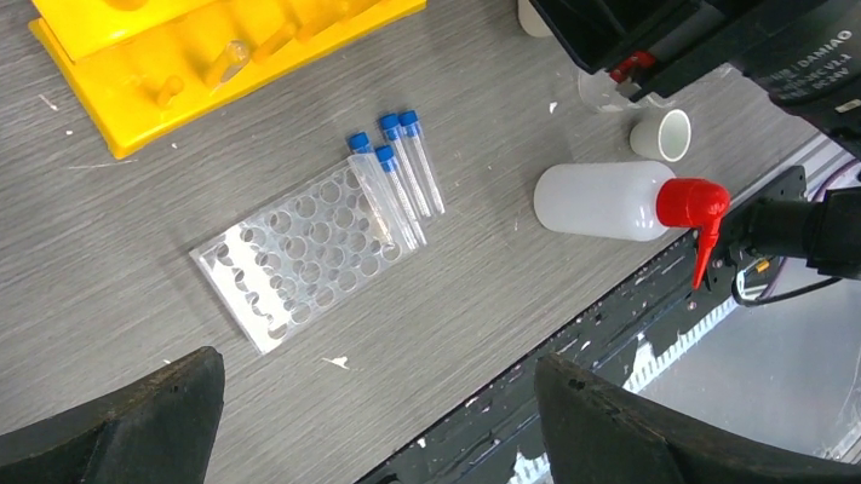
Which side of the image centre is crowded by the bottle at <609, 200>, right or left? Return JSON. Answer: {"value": "right"}
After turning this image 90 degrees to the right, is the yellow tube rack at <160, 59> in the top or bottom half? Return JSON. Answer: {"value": "top"}
